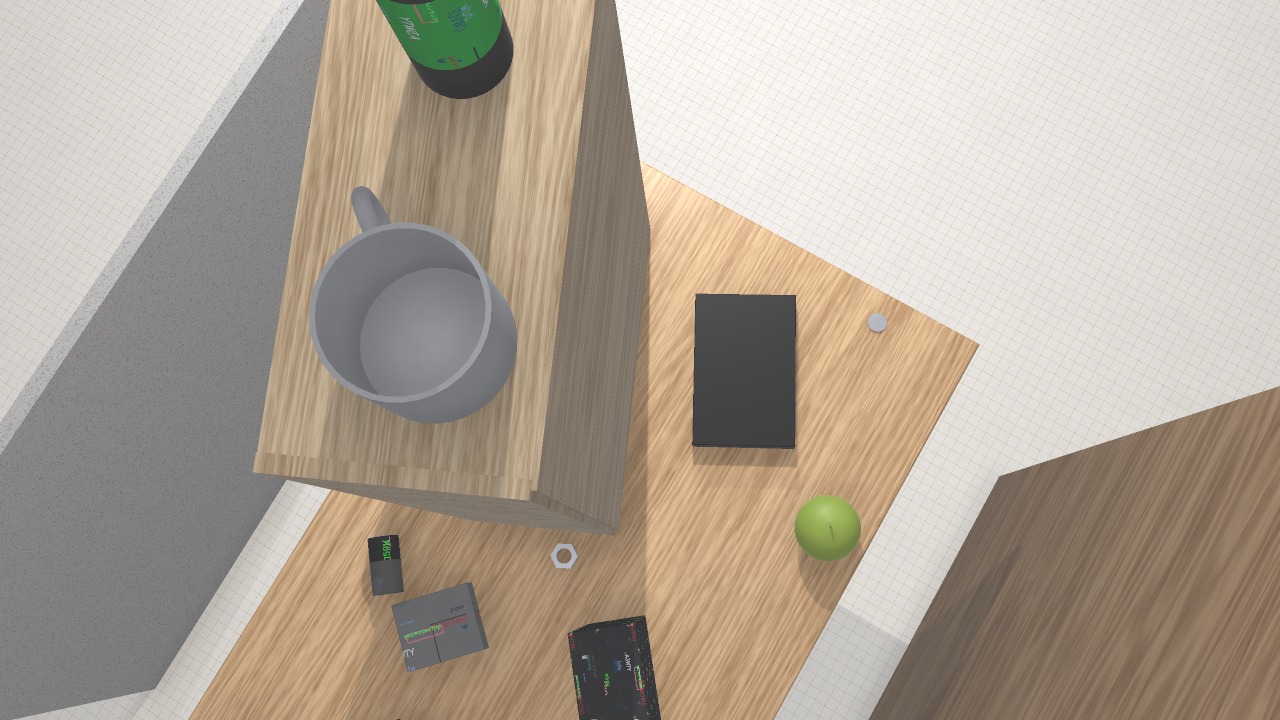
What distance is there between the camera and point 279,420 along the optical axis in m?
0.649

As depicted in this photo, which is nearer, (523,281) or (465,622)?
(523,281)

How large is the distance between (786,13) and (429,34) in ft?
5.119

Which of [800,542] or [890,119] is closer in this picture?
[800,542]

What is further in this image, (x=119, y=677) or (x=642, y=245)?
(x=119, y=677)

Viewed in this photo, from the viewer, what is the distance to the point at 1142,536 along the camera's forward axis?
3.557ft

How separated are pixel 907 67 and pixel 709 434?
1051 millimetres

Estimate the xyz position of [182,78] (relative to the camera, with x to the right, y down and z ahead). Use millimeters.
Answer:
(-828, -509, 2086)

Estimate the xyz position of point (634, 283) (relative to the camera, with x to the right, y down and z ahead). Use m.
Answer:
(-0.006, -0.077, 1.154)

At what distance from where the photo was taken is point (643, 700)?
3.367 feet

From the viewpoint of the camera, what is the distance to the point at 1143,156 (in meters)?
1.963

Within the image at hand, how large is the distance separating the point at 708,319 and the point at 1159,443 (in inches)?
19.05

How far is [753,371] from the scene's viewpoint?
1.250 meters

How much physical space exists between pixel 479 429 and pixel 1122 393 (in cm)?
153.1

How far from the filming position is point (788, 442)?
4.049ft

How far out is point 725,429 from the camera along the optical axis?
1.240m

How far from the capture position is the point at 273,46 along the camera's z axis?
1.250 meters
